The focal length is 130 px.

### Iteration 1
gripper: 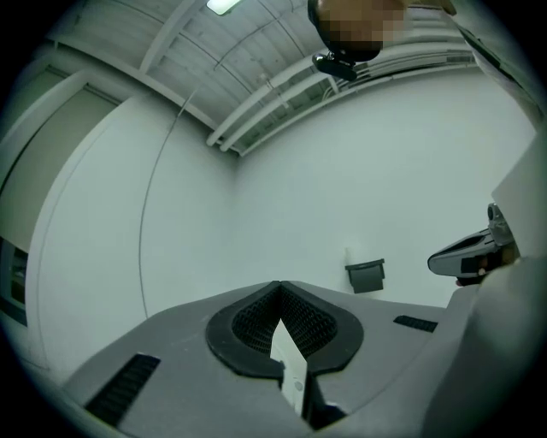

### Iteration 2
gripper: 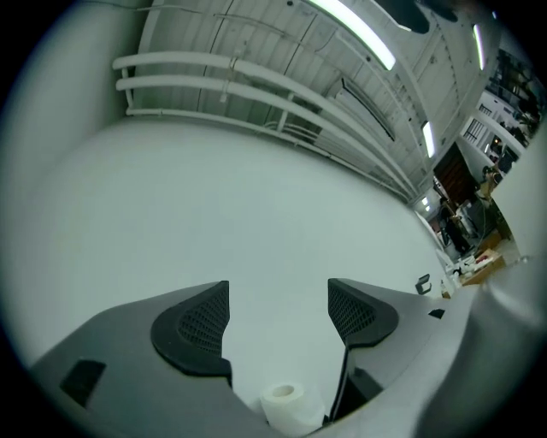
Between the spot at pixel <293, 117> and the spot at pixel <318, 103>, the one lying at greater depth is the spot at pixel <293, 117>.
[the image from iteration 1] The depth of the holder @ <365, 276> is 46.4 centimeters.
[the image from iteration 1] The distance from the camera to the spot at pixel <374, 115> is 71.5 centimeters.
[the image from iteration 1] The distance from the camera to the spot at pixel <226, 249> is 110.8 centimeters.
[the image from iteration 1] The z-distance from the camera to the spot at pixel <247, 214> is 115.4 centimeters.
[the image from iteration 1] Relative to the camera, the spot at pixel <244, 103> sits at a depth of 92.7 centimeters.
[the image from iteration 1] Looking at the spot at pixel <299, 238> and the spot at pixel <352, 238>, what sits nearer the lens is the spot at pixel <352, 238>.
